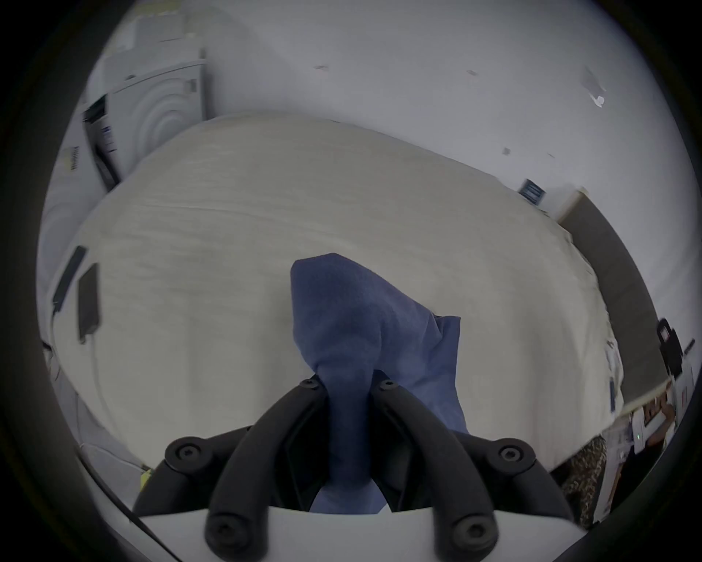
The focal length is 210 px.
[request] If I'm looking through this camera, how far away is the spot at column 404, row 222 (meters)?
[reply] 0.391
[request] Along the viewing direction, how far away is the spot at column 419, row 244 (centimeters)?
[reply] 36.5
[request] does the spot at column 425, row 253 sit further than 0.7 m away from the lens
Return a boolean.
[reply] false
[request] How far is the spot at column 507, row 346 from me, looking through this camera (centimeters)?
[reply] 28.8
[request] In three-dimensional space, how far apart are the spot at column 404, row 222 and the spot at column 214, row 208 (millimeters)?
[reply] 370
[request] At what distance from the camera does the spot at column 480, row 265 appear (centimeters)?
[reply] 37.8
